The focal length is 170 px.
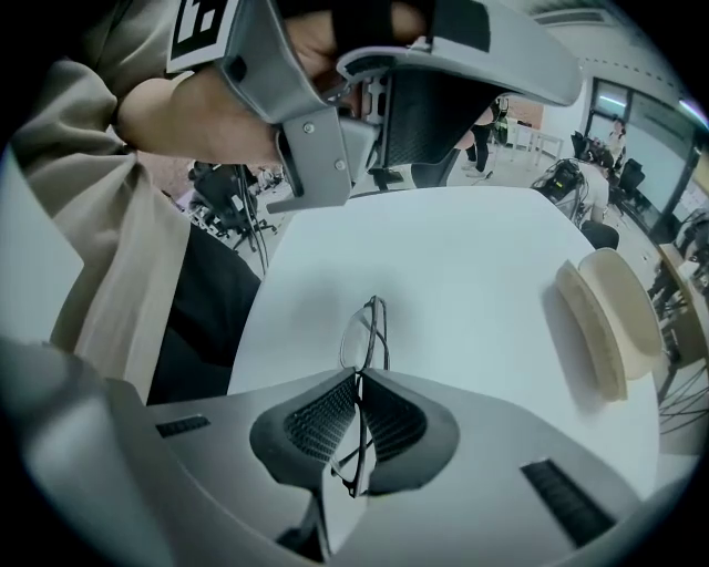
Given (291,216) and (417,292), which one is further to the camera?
(291,216)

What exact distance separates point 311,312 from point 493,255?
254 millimetres

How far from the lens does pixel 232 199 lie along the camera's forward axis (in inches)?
54.65

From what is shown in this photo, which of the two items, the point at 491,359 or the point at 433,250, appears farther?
the point at 433,250

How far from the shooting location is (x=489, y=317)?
15.1 centimetres

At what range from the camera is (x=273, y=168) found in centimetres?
340.9

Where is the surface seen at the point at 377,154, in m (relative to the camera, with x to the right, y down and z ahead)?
(0.012, -0.089, 0.095)

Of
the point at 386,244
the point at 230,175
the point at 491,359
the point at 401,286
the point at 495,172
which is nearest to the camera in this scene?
the point at 491,359

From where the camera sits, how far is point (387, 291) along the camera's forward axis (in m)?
0.198

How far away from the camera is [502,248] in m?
0.195

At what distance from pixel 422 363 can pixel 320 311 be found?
128 mm

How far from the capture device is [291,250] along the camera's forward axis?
0.283 m

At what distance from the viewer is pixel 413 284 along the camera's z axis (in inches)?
7.71

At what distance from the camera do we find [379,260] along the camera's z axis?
22.8 centimetres

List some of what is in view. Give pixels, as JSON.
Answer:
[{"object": "glasses", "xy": [366, 326]}]

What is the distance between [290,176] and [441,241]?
0.212 meters

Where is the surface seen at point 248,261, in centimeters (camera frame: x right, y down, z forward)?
(-128.8, -30.2, 172.8)
